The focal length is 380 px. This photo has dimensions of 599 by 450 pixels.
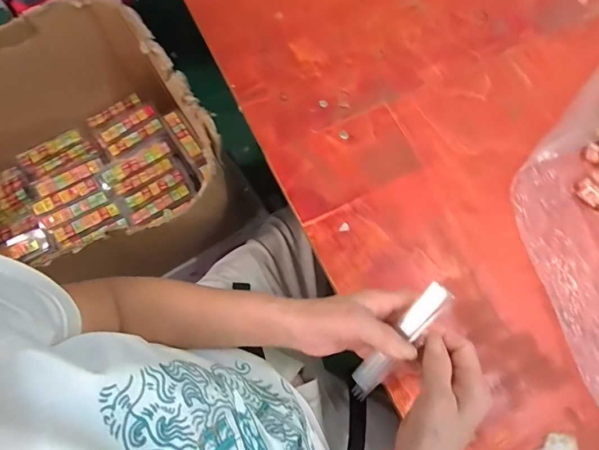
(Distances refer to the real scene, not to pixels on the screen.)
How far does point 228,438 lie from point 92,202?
0.65 m

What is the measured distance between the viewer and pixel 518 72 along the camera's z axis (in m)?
0.55

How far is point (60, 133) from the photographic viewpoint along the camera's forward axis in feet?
2.77

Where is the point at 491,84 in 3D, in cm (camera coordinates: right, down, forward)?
(27.2, -20.0, 54.2)

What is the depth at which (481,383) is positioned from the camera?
305 millimetres

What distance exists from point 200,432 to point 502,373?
0.33m

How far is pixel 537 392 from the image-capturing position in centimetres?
40.8

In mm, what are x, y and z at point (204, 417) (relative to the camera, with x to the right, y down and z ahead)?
(-64, 130, 259)

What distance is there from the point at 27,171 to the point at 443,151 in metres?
0.80

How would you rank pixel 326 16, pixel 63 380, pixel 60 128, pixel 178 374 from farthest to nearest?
pixel 60 128, pixel 326 16, pixel 178 374, pixel 63 380

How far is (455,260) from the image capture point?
1.508ft

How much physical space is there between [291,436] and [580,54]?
0.64m

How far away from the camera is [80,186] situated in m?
0.78

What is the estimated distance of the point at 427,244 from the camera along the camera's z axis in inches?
18.26

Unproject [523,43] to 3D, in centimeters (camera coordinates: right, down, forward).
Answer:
(33.7, -27.3, 57.3)

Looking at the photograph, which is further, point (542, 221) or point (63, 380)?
point (542, 221)

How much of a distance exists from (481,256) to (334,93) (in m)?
0.29

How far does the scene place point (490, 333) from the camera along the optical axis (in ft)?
1.41

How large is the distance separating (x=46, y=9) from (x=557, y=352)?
91.7cm

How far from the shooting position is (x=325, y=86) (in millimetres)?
547

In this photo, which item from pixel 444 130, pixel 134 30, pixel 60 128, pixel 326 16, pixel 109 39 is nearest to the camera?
pixel 444 130

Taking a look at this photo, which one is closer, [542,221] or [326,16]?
[542,221]
